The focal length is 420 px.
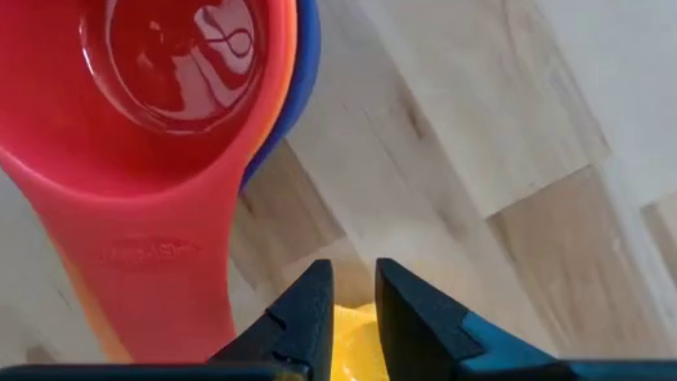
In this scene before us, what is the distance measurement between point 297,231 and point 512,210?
0.075 meters

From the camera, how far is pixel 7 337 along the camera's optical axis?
177 mm

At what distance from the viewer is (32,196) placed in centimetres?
8.9

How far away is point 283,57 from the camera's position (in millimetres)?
81

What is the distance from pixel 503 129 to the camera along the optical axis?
139 mm

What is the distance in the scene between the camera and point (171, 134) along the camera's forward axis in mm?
137

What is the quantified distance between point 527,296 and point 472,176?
0.049 meters

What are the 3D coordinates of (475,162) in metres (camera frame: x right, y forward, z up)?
(0.046, 0.142, 0.009)

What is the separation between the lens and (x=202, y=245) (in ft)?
0.316

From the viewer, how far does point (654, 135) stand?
5.35 inches

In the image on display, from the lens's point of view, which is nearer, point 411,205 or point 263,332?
point 263,332

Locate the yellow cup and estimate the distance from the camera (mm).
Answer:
(352, 346), 147 mm

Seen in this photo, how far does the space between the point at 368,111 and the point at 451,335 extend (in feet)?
0.295

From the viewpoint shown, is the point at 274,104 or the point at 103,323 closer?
the point at 274,104

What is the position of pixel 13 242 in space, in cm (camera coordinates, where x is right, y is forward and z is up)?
(-13.6, 16.5, -2.2)

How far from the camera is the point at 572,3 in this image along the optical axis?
0.129 meters

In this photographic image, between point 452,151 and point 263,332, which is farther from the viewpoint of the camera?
point 452,151

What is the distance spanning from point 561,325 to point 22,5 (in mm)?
196
